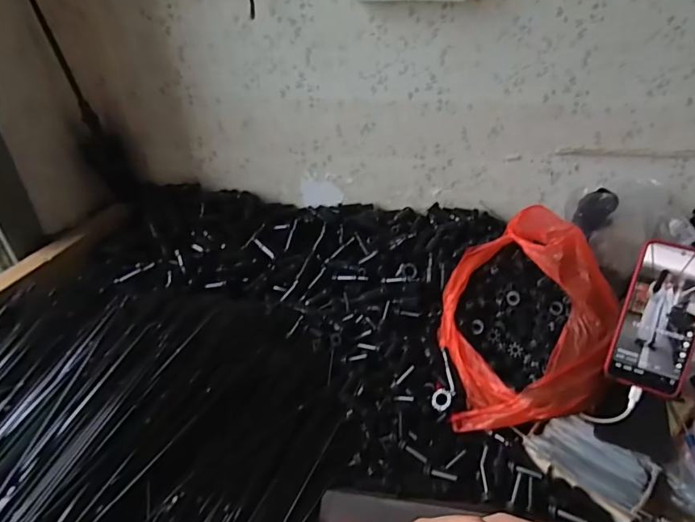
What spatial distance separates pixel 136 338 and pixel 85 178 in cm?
43.4

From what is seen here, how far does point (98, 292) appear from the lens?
0.68 meters

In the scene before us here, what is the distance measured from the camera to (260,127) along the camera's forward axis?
842mm

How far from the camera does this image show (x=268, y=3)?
2.384 ft

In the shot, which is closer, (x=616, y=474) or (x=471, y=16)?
(x=616, y=474)

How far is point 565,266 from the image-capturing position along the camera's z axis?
0.54 meters

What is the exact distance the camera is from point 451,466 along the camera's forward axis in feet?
1.67

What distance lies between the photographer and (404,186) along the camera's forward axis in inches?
33.22

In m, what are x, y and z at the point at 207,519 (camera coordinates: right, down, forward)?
(-0.134, 0.252, 0.457)

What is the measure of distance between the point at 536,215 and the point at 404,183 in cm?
29.3

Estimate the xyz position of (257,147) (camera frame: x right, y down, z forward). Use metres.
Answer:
(-0.161, -0.210, 0.859)

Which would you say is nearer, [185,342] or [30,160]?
[185,342]

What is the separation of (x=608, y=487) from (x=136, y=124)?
0.92m

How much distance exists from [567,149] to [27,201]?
2.894 feet

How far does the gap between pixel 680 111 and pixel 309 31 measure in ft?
2.02

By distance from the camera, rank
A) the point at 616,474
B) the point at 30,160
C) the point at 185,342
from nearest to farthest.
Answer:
1. the point at 616,474
2. the point at 185,342
3. the point at 30,160

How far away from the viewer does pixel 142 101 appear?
0.85 m

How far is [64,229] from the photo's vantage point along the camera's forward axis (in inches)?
32.72

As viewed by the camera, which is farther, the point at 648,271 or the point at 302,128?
the point at 302,128

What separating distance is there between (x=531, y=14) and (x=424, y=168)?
0.29m

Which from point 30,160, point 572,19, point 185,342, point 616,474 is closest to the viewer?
point 616,474

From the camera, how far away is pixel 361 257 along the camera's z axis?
2.581 feet

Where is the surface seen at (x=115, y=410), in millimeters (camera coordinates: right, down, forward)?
(-240, 157, 503)
